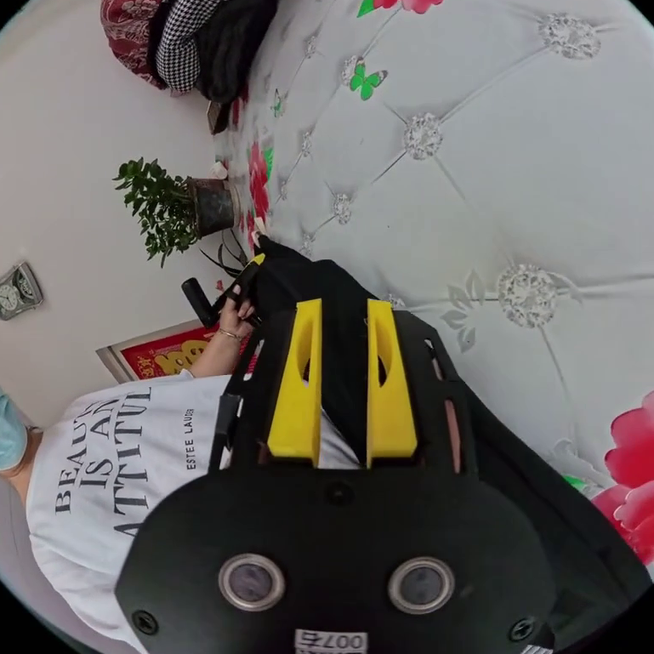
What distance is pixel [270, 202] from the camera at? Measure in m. The camera is 0.615 m from pixel [270, 202].
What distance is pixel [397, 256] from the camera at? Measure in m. The camera is 0.255 m from pixel [397, 256].
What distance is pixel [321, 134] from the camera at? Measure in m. The camera is 0.305 m from pixel [321, 134].
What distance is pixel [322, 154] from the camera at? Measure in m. The camera is 0.320 m from pixel [322, 154].
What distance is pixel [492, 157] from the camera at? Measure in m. The camera is 0.123 m from pixel [492, 157].
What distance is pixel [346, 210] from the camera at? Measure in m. The camera is 0.316 m from pixel [346, 210].
